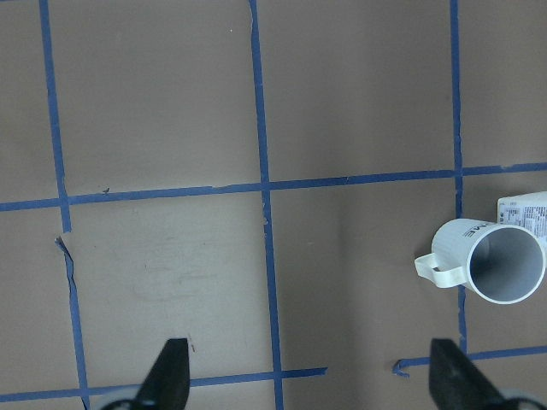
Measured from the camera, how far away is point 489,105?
1.576ft

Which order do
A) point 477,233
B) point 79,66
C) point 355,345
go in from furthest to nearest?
point 355,345
point 79,66
point 477,233

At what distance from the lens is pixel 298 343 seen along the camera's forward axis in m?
0.492

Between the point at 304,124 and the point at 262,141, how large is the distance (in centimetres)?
5.4

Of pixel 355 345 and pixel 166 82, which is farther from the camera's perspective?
pixel 355 345

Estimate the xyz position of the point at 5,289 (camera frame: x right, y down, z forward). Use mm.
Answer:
(-321, 99, 469)

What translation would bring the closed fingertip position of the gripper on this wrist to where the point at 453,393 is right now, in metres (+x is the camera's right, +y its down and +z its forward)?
(0.044, 0.002, -0.035)

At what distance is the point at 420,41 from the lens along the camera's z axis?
1.545 ft

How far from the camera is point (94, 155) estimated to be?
0.463 m

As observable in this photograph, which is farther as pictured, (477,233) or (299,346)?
(299,346)

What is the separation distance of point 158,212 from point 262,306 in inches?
6.68

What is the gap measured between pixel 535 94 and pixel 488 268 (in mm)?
221

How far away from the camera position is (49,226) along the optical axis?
0.466 meters

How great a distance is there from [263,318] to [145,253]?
0.535ft

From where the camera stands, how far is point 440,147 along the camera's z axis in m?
0.481

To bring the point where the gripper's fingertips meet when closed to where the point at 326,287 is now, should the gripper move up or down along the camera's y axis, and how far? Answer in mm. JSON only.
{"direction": "down", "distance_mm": 42}

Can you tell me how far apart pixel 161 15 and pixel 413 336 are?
1.609ft

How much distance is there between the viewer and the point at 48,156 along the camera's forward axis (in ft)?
1.511

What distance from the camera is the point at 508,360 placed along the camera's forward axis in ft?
1.663

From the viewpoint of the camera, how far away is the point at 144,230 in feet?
1.549

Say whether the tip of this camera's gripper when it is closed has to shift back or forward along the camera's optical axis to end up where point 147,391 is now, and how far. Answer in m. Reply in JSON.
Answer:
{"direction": "back", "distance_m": 0.049}

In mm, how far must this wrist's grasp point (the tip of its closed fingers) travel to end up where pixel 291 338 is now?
347

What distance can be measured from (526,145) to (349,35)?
256 millimetres

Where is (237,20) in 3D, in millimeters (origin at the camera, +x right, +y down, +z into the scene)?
(-45, -216, 459)

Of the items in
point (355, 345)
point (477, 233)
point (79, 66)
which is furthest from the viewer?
point (355, 345)

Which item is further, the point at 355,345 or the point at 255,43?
the point at 355,345

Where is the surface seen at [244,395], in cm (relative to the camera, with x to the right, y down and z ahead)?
(-4.0, 23.5, 49.3)
